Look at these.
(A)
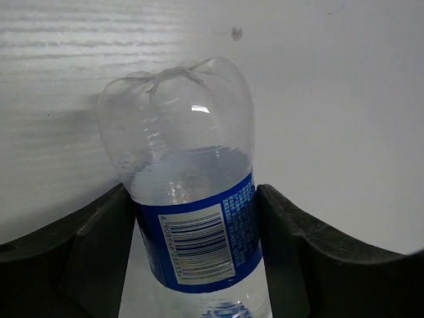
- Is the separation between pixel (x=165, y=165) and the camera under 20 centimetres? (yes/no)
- yes
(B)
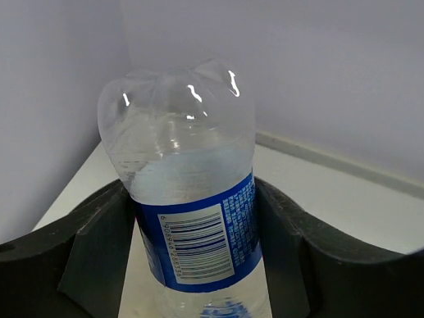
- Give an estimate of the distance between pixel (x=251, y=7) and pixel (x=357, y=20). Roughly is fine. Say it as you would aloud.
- thirteen centimetres
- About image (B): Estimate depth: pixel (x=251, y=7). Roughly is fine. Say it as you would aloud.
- forty-two centimetres
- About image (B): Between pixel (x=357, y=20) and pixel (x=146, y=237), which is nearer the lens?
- pixel (x=146, y=237)
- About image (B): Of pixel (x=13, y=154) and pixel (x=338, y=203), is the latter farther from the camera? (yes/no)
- yes
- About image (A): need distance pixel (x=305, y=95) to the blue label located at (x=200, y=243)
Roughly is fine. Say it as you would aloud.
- seventeen centimetres
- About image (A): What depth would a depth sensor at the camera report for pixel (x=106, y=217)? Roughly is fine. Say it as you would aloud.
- ten centimetres
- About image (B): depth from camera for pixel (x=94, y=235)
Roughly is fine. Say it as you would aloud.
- nine centimetres
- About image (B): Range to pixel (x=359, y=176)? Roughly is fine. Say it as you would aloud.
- fifty-four centimetres
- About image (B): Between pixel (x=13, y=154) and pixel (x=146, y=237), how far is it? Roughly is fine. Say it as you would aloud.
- thirty-six centimetres
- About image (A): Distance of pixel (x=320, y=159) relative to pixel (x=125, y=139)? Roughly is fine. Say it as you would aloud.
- eighteen centimetres
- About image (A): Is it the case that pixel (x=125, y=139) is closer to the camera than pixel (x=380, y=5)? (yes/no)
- yes
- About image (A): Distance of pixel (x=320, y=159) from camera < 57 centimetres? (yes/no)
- yes
